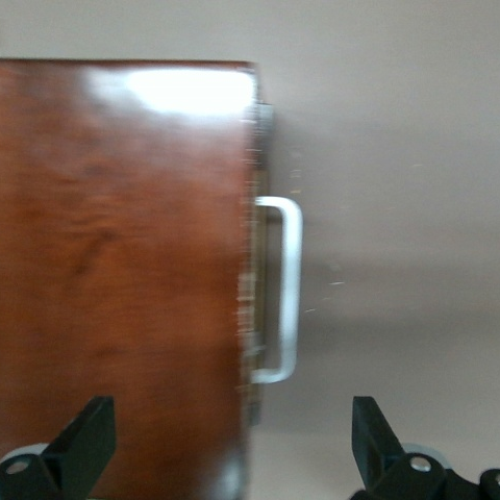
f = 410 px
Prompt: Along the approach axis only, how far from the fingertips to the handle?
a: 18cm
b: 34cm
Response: a

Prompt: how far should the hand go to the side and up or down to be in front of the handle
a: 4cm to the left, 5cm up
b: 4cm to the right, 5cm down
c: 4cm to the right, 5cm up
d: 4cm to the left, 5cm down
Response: c

